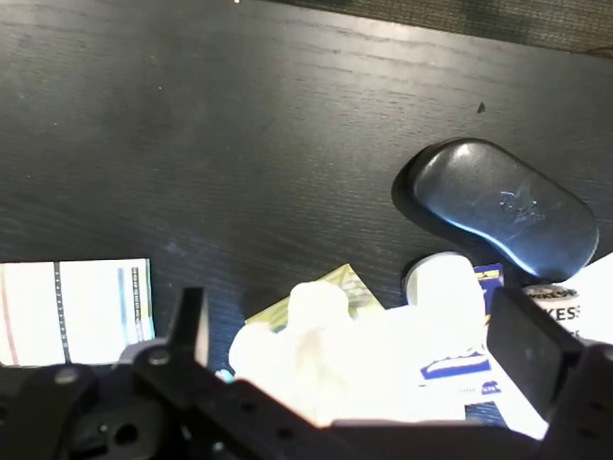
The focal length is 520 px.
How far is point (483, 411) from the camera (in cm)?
51.2
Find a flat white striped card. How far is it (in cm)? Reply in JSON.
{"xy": [72, 314], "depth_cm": 47.9}
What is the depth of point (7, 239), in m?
0.472
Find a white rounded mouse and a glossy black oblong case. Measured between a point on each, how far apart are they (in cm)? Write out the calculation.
White rounded mouse: at (443, 281), depth ≈ 45.7 cm
Glossy black oblong case: at (498, 207), depth ≈ 42.5 cm
Gap across the image ≈ 7.0 cm
Depth gap = 45.7 − 42.5 = 3.2 cm
Straight-line distance = √(gap across the image² + depth gap²) = √(7.0² + 3.2²) = 7.7 cm
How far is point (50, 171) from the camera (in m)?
0.459
